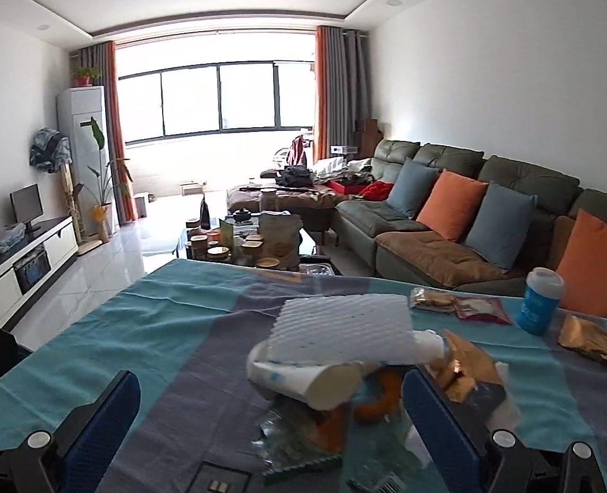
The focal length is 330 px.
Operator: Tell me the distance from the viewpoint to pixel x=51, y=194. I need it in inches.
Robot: 101.2 inches
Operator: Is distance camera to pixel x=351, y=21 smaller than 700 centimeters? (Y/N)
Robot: Y
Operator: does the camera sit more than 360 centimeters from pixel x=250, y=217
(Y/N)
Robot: N
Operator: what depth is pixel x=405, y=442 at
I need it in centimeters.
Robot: 17.4 centimeters
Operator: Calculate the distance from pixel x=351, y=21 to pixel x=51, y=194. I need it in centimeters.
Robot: 381.7 centimeters
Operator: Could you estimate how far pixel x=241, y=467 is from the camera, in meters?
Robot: 0.189 meters
